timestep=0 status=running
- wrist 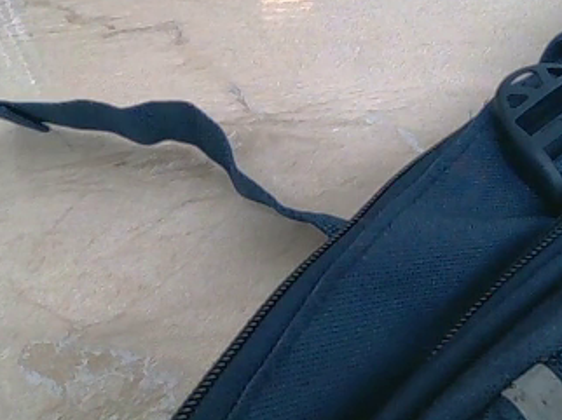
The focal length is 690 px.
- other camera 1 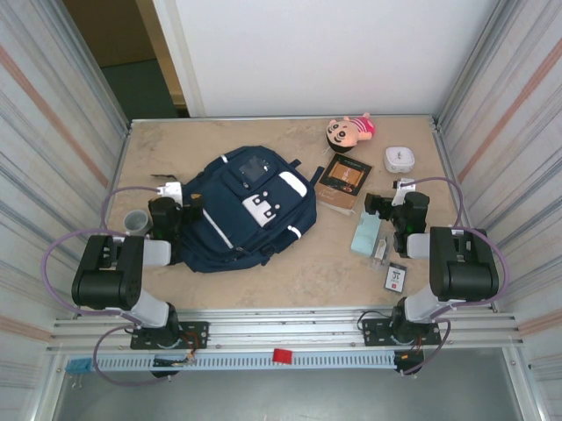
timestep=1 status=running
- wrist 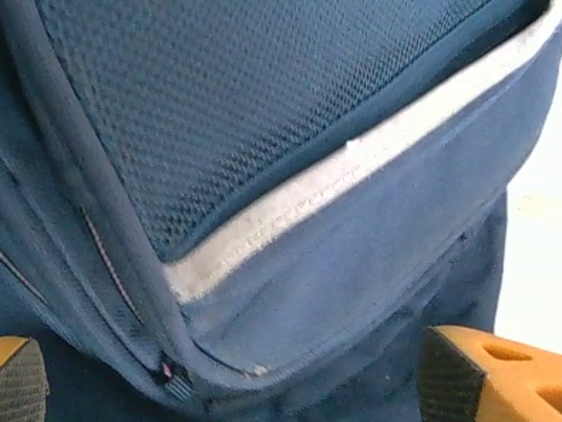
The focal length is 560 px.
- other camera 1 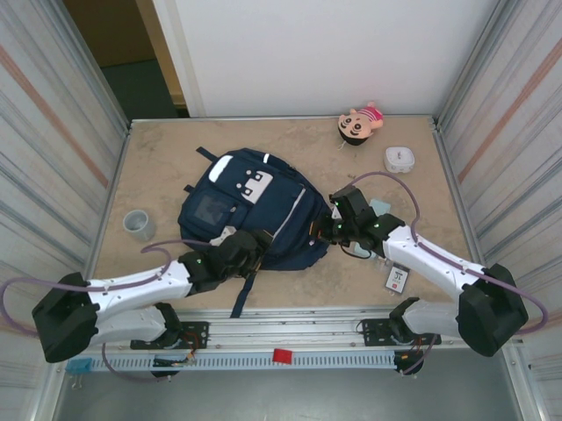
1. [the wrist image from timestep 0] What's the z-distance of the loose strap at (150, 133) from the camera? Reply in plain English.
9.0 inches, roughly.
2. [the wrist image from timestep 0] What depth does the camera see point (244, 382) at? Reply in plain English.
About 5.2 inches.
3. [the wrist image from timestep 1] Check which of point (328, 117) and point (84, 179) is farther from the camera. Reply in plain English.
That would be point (328, 117).
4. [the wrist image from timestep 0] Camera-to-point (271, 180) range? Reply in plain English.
Estimated at 8.6 inches.
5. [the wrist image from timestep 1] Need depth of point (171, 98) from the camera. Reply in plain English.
That's 3.5 inches.
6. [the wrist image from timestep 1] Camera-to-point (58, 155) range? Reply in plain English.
3.2 inches, roughly.
